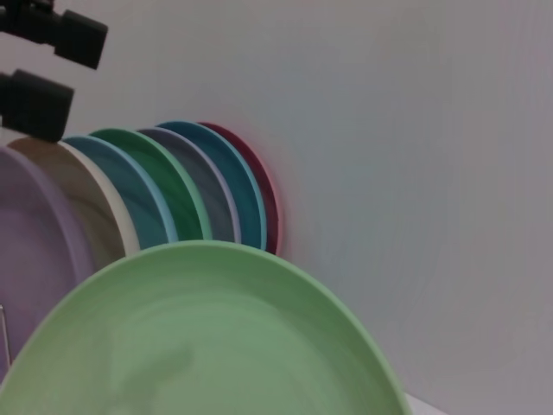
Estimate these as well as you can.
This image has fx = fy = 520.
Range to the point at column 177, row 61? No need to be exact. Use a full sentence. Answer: Along the camera's viewing axis, the point at column 177, row 61 is 49cm out.
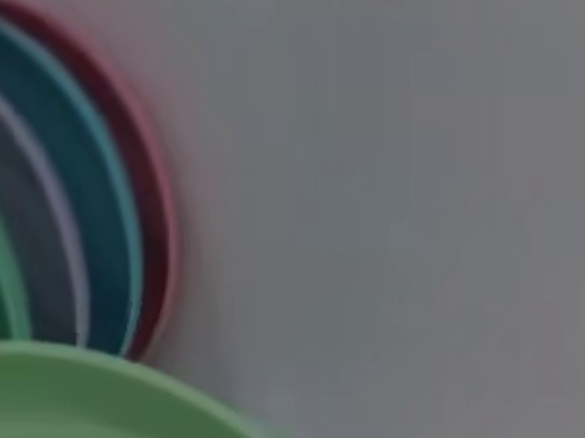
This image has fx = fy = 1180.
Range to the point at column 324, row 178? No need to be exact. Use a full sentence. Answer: Along the camera's viewing axis, the point at column 324, row 178 is 44cm out.
